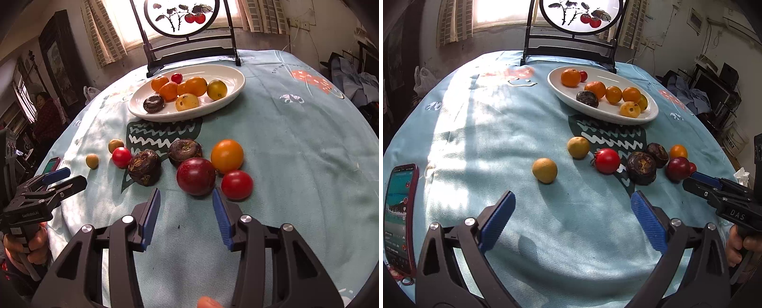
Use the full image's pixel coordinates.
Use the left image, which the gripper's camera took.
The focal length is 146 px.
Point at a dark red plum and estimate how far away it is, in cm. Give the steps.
Pixel: (196, 176)
Edges: (176, 176), (215, 176)
Apparent span = 215 - 176 = 39 px
Actual span ~ 3.8 cm
Distance = focal length * actual span / apparent span = 146 * 3.8 / 39 = 14.2 cm
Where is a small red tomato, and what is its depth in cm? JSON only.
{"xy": [237, 184], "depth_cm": 12.5}
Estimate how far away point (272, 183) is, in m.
0.133
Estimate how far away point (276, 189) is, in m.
0.127
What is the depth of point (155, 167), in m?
0.170
